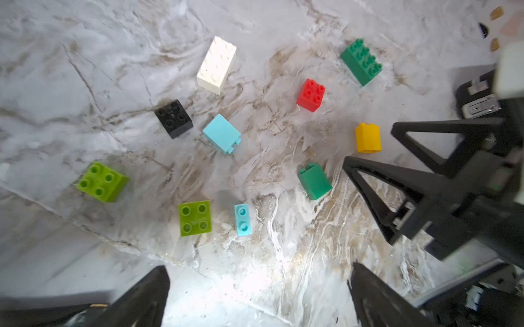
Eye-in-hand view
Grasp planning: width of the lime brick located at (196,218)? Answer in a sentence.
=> The real width of the lime brick located at (196,218) is roughly 3.2 centimeters.
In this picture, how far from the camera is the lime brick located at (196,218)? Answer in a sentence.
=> The lime brick located at (196,218) has a depth from the camera of 19.3 centimeters.
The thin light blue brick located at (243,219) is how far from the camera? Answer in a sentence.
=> In camera coordinates, the thin light blue brick located at (243,219) has a depth of 20.4 centimeters.
